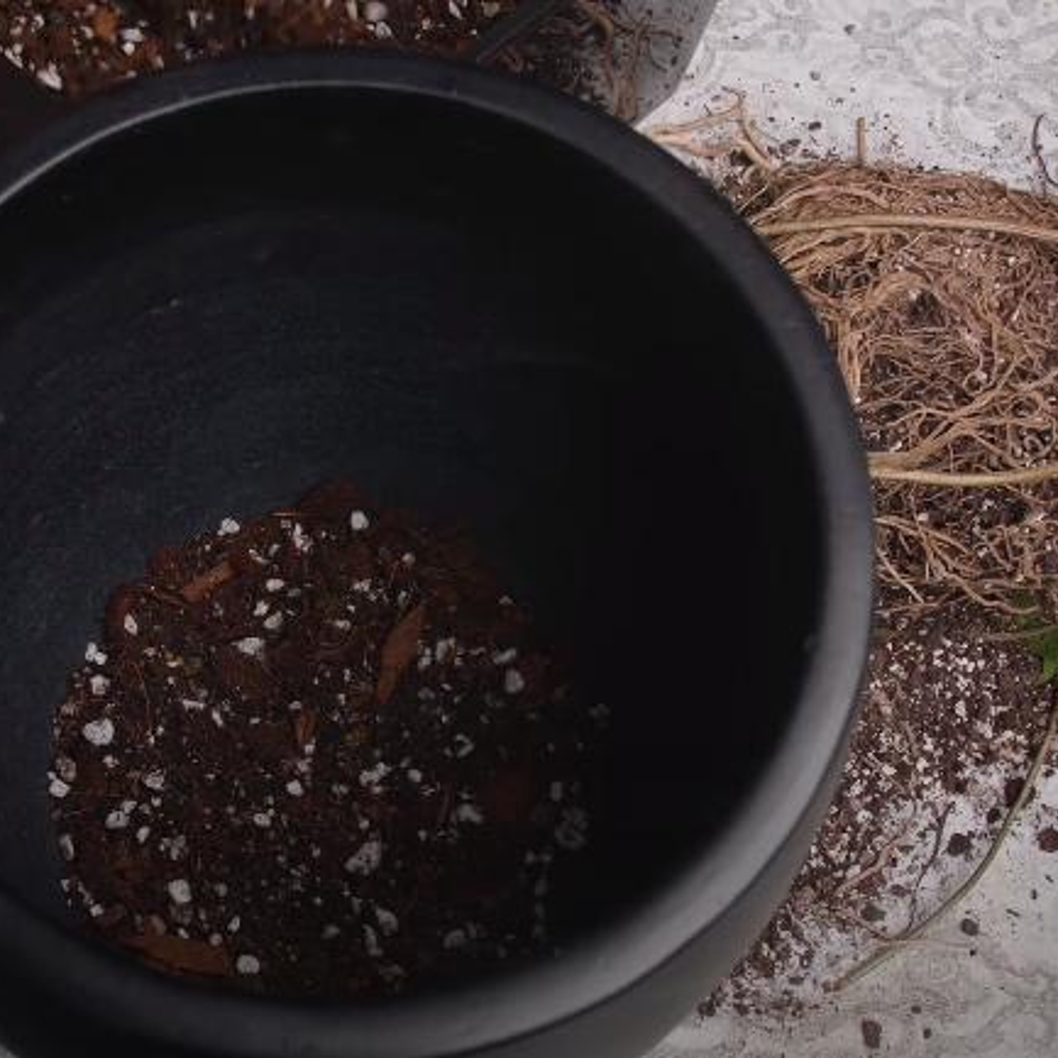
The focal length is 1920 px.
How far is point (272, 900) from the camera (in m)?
0.770
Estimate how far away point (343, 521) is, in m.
0.849
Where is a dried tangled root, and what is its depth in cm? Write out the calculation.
Location: (963, 370)
Endpoints: (890, 169), (1051, 604)
Apparent span = sqrt((1051 - 890)**2 + (604 - 169)**2) = 464 px
True span ~ 21.0 cm
Distance = focal length * true span / apparent span = 1920 * 21.0 / 464 = 86.9 cm
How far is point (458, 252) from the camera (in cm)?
73.6
